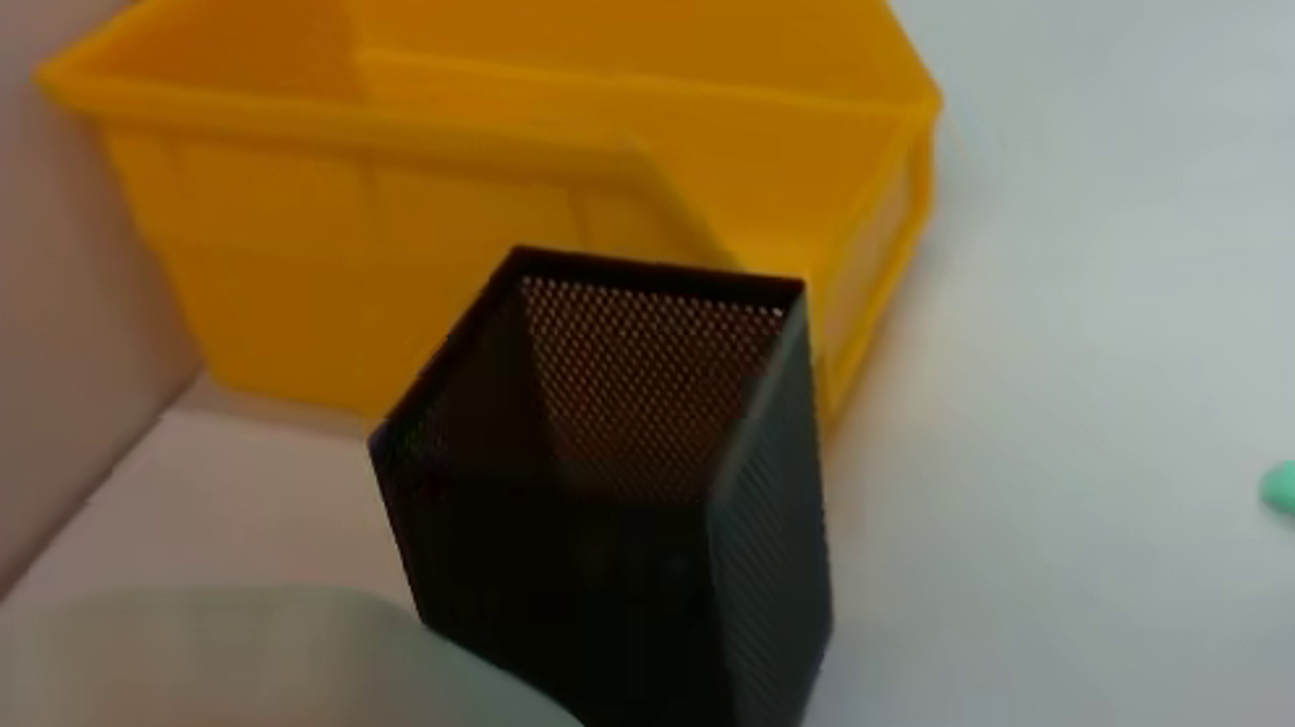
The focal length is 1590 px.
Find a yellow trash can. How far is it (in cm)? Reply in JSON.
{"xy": [401, 84], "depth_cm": 55.7}
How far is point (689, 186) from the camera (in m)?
0.544
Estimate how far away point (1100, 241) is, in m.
0.540
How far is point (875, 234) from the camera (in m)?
0.465
